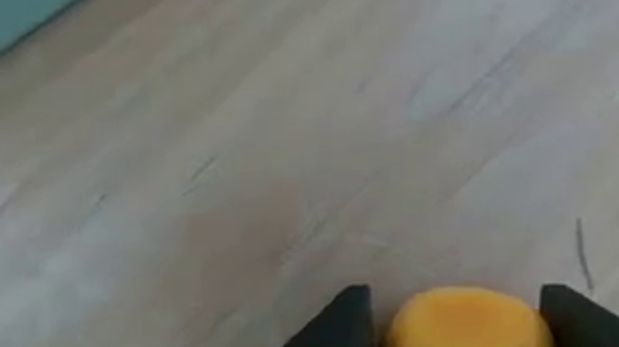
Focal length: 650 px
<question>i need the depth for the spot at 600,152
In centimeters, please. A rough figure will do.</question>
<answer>11 centimeters</answer>
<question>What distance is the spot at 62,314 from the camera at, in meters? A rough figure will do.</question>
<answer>0.10 meters</answer>
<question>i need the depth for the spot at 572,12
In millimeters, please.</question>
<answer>112 millimeters</answer>
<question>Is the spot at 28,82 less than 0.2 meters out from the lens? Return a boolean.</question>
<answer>true</answer>
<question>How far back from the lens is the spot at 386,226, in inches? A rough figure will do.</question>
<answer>4 inches</answer>
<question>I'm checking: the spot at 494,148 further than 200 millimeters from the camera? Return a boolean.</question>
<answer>false</answer>
